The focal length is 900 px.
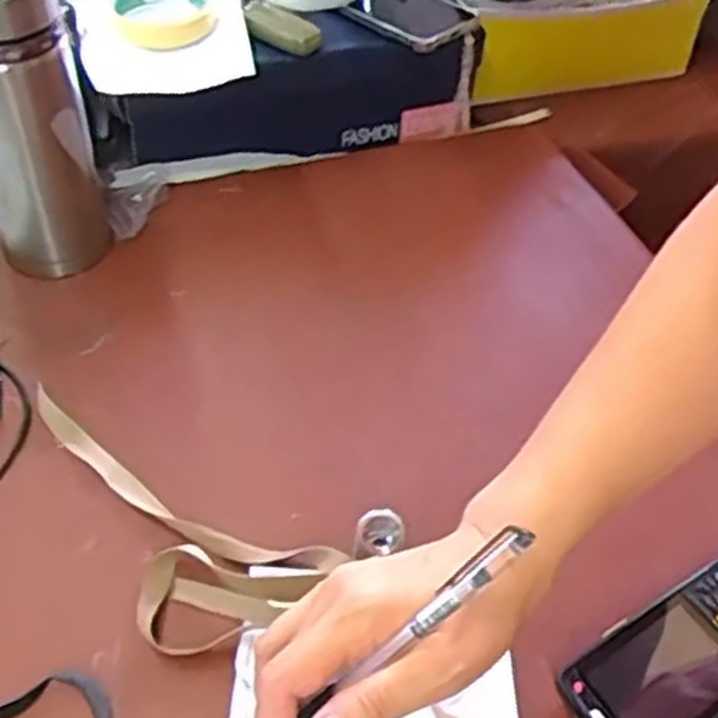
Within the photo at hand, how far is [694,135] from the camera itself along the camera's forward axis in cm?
89.4

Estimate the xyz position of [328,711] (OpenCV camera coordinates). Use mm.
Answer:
(-12, 144, 371)

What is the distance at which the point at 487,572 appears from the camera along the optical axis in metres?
0.38

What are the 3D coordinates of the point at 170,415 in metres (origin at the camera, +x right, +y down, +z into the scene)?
(-0.128, 0.038, 0.619)

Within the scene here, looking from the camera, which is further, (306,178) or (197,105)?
(306,178)

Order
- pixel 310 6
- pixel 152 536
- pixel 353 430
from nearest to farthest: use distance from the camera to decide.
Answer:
1. pixel 152 536
2. pixel 353 430
3. pixel 310 6

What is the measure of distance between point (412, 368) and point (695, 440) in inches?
10.56

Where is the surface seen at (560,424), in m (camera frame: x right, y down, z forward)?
(0.100, 0.032, 0.439)

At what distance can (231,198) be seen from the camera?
76.7cm

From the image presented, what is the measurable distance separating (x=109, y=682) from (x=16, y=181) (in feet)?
1.17

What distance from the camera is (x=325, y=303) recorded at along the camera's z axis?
0.71 metres

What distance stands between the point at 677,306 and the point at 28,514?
1.319 ft

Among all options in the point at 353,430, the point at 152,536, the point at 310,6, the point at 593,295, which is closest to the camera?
the point at 152,536

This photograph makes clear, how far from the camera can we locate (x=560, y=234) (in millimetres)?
744

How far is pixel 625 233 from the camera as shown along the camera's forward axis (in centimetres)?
72.0

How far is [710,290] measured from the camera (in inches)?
16.09

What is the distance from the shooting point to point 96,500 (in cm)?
57.3

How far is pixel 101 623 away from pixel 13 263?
0.31 metres

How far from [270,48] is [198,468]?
1.151ft

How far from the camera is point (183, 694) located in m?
0.49

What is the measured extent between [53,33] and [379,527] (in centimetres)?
37.4

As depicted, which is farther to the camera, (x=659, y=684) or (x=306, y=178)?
(x=306, y=178)

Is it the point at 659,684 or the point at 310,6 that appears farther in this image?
the point at 310,6
